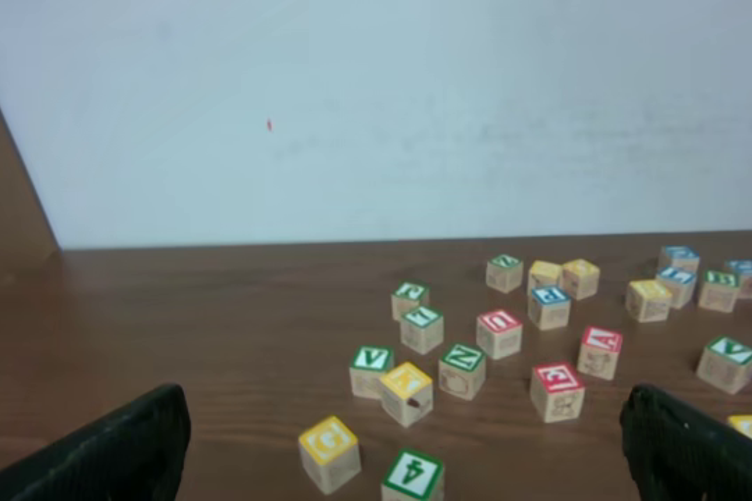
fingers to the green block at pixel (464, 356) how far
(A) 28.5 cm (B) 17.0 cm (C) 10.1 cm (D) 6.0 cm

(A)

